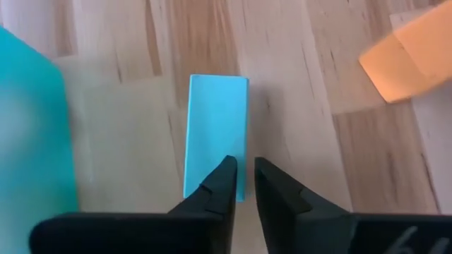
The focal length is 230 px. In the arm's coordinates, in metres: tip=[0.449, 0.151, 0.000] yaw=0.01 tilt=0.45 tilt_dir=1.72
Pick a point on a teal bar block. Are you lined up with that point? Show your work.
Teal bar block: at (215, 130)
Where the gripper would land: (248, 167)
Gap right in the image ≈ -0.014 m
Gap up in the image ≈ 0.017 m
Image right, in the arm's axes = (cos(yaw), sin(yaw)) = (cos(0.01), sin(0.01)) = (1.000, 0.010)
Image up, in the arm's axes = (-sin(yaw), cos(yaw)) = (-0.010, 1.000)
Move = gap right × image right + gap up × image up = -0.014 × (1.000, 0.010) + 0.017 × (-0.010, 1.000) = (-0.014, 0.017) m
New position = tip + move = (0.449, 0.151) + (-0.014, 0.017) = (0.435, 0.168) m
Length of the move = √((-0.014)² + 0.017²) = 0.022 m
Lined up (within 0.02 m)? 0.022 ≥ 0.02, so no
